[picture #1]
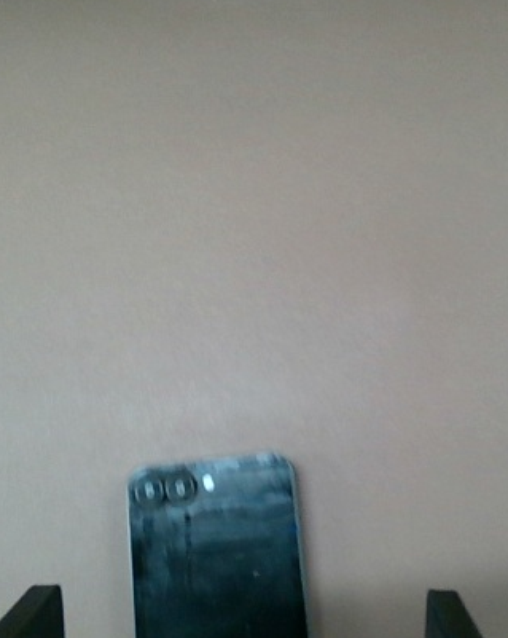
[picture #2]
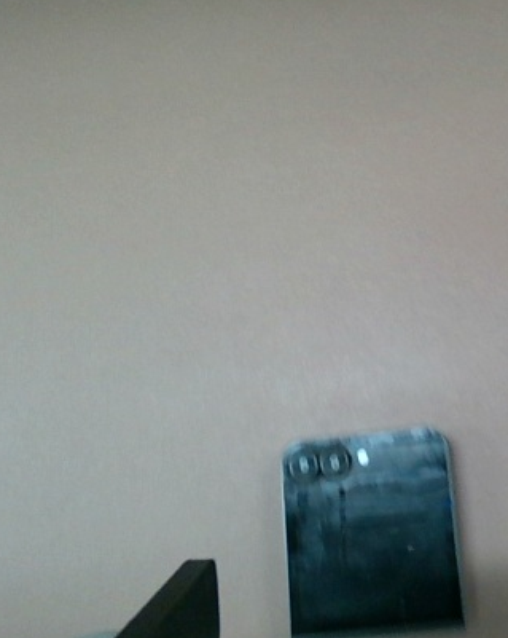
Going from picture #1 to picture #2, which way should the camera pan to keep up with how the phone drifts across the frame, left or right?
right

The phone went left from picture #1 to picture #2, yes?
no

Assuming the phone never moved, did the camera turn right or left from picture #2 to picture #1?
right

